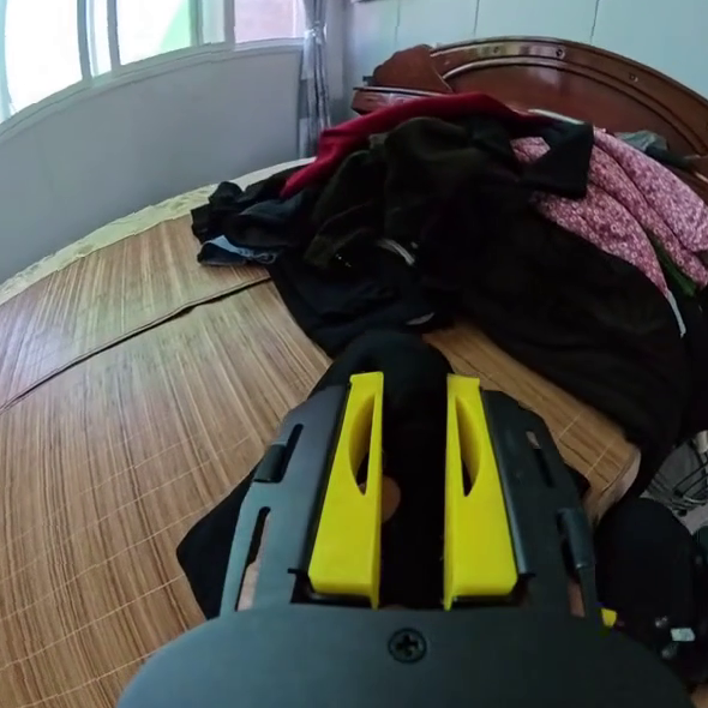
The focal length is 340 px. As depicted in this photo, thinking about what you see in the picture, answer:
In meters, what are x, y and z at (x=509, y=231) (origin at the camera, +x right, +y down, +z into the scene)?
(0.261, -0.219, 0.526)

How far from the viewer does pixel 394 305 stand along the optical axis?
1.945 ft

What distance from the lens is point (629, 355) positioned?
0.43 metres

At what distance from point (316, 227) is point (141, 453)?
55.2 cm

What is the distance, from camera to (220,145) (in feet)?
6.08

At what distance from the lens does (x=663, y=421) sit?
15.02 inches

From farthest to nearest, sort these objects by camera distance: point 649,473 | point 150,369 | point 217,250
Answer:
point 217,250, point 150,369, point 649,473

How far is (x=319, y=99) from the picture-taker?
1889 mm

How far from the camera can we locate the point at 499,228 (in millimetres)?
528

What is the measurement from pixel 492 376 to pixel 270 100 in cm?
226.3

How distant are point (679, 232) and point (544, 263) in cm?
31.6

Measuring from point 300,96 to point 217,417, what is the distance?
2.28 metres

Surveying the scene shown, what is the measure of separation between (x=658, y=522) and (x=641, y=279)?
38.8cm

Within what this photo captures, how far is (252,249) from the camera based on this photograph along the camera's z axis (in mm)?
756

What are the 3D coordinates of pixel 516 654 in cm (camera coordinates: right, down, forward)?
(2.4, 4.9, 3.7)

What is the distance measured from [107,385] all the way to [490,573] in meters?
0.69

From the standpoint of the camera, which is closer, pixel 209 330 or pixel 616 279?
pixel 616 279

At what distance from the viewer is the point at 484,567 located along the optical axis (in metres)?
0.06

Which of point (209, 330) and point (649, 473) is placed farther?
point (209, 330)

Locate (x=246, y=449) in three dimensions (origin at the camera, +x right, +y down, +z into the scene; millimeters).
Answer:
(-150, 127, 446)

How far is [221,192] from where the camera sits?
1006mm

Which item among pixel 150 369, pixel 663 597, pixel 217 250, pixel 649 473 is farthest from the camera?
pixel 217 250
